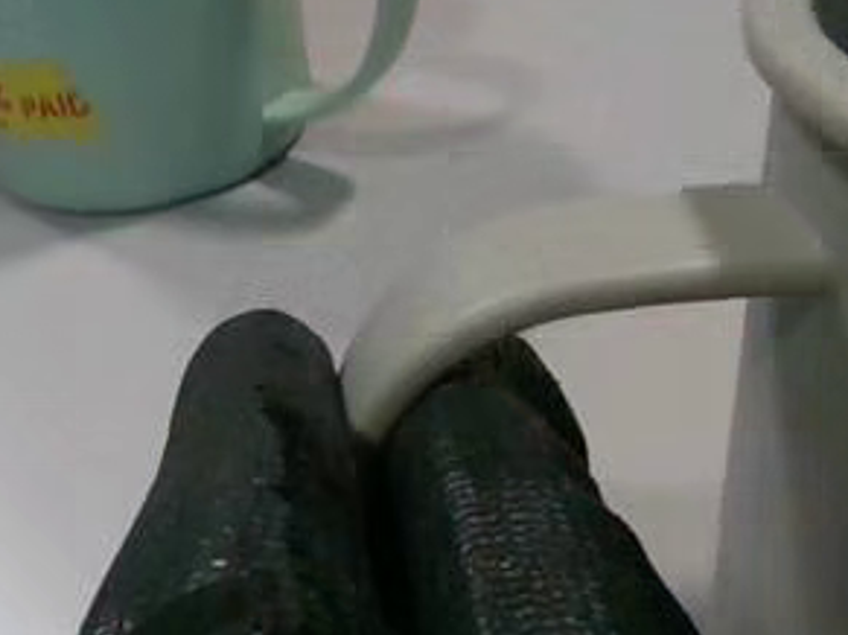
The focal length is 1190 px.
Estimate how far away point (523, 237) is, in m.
0.085
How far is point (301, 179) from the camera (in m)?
0.232
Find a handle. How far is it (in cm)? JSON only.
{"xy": [543, 263], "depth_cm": 8.3}
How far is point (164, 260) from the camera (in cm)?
21.4
